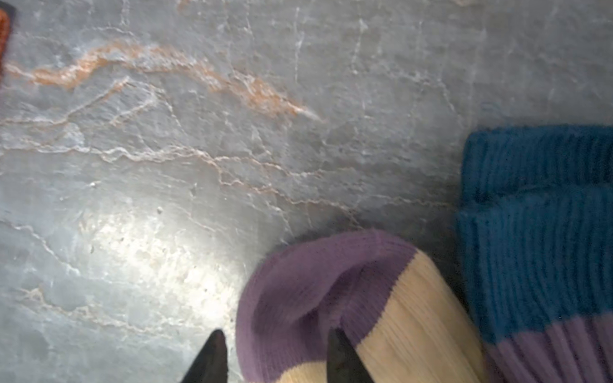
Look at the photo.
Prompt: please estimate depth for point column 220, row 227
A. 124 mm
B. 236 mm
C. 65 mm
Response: A.

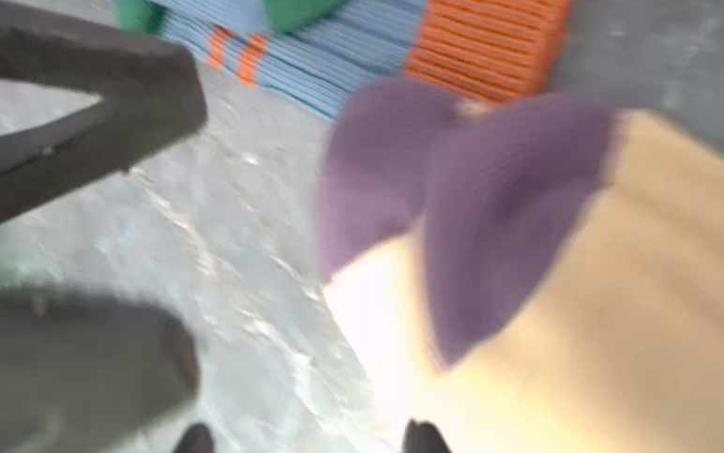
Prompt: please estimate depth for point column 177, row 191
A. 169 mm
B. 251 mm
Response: B.

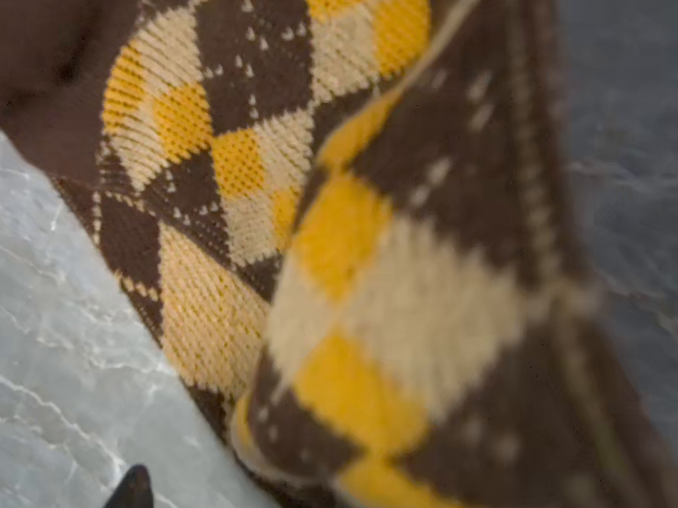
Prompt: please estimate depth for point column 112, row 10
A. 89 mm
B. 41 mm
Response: A.

